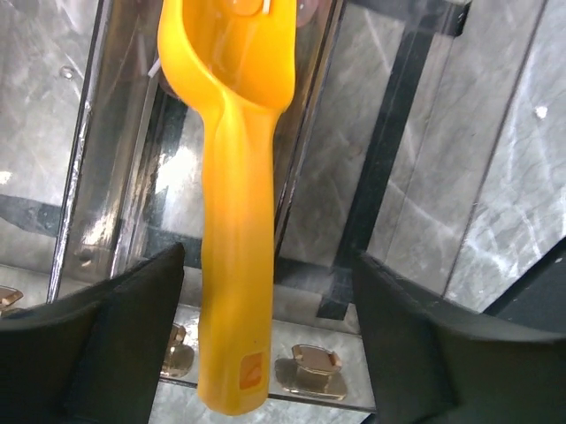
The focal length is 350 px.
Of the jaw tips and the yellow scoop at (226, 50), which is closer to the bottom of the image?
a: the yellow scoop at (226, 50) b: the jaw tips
b
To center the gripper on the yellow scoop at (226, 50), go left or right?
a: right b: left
b
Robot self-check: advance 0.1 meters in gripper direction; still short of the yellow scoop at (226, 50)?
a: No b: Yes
a
